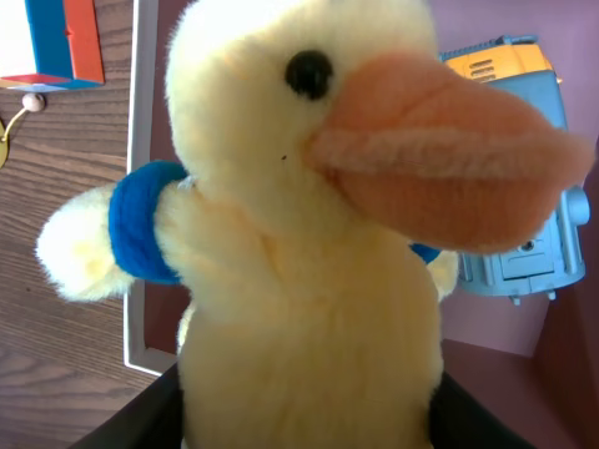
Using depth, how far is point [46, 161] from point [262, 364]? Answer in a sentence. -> The distance is about 10.5 in.
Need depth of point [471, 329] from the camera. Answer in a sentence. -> Its depth is about 8.9 in.
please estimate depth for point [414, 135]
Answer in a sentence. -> I'd estimate 2.4 in.
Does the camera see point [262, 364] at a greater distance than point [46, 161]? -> no
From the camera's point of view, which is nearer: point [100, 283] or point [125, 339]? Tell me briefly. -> Point [100, 283], by the look of it.
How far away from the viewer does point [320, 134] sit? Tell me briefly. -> 2.6 in from the camera.
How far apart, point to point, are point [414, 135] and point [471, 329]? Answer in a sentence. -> I get 7.7 in.
